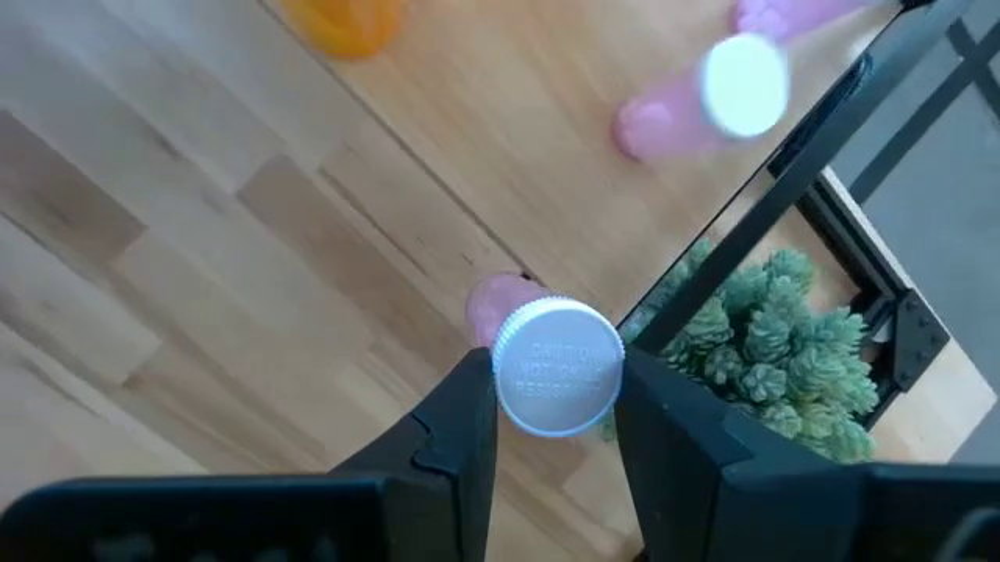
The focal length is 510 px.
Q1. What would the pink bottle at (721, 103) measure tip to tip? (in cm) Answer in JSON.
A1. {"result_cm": 6}

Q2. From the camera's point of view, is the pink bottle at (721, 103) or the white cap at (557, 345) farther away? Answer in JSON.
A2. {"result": "pink bottle"}

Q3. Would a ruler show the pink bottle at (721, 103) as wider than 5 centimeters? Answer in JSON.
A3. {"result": false}

